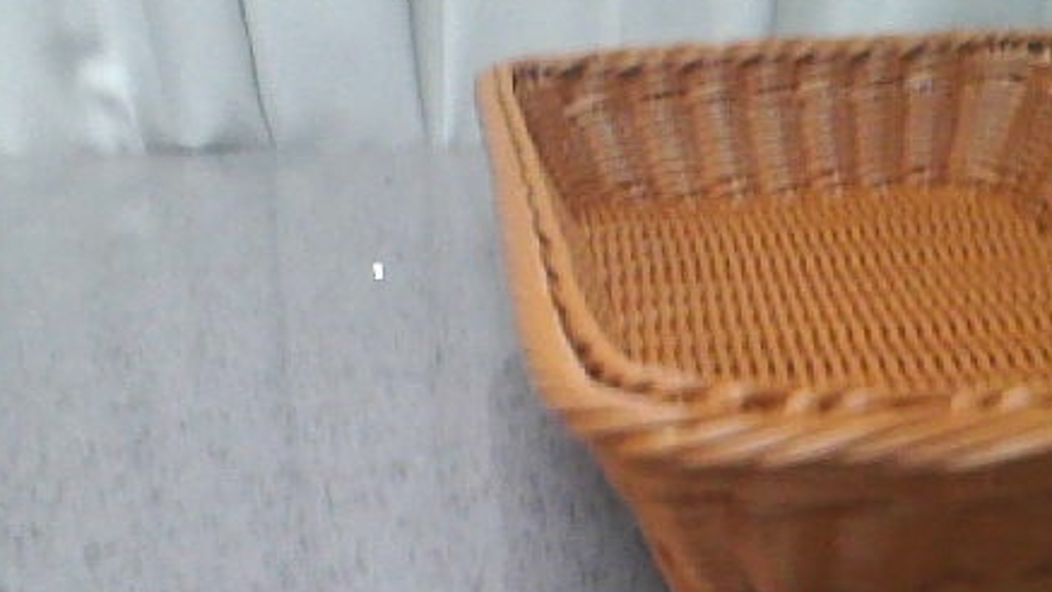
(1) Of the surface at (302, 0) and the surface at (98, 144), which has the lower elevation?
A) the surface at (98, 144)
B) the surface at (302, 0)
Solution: A) the surface at (98, 144)
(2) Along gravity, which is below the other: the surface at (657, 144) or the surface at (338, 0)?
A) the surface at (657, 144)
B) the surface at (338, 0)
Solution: A) the surface at (657, 144)
